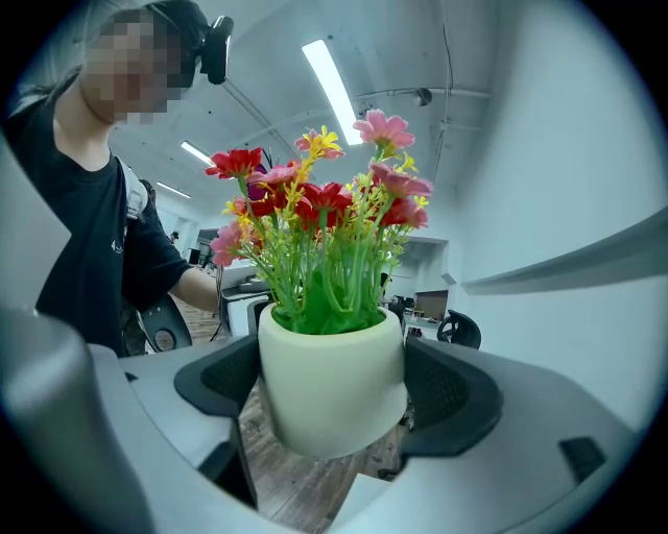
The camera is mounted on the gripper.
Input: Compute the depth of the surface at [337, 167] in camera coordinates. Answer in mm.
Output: 2910 millimetres.
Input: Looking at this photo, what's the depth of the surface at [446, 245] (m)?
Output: 2.244 metres.
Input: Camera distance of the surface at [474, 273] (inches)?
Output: 59.0 inches.
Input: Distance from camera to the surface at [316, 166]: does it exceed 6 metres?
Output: No.
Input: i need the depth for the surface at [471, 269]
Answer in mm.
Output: 1595 millimetres.
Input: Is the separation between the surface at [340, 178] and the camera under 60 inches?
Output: No.
